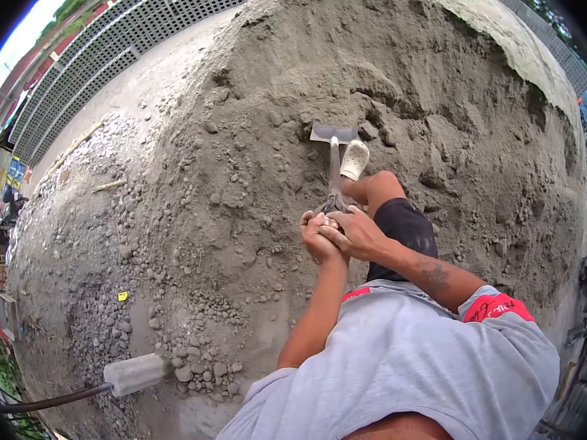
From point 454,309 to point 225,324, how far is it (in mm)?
1367

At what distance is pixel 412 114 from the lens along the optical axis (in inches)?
41.08

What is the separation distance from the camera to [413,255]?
0.35 metres

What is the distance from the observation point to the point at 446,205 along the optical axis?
1146 millimetres

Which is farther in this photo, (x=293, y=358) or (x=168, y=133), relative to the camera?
(x=168, y=133)

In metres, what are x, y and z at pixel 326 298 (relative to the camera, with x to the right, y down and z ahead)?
(0.058, 0.140, 0.380)

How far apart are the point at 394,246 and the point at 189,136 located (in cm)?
114.5

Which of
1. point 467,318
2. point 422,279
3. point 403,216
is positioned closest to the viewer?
point 467,318

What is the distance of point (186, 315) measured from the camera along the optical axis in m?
1.38

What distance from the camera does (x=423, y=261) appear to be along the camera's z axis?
34.3cm

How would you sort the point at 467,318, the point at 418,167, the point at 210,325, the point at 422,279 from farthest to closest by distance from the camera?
the point at 210,325 > the point at 418,167 > the point at 422,279 > the point at 467,318

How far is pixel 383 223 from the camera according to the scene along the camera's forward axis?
0.51m

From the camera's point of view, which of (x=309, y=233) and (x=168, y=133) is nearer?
(x=309, y=233)

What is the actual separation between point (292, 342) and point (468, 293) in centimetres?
32.6

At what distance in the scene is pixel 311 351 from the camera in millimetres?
355

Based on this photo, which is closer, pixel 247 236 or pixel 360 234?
pixel 360 234

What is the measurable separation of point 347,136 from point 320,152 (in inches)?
8.92

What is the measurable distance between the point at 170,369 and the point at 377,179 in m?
1.79

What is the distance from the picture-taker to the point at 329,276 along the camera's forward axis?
394 millimetres

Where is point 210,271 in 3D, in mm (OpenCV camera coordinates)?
(-490, 301, 1246)

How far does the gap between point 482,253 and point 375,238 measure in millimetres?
1266

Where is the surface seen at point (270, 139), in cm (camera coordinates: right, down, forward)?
(-12.3, -43.0, 113.9)

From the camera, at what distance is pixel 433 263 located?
1.091 feet
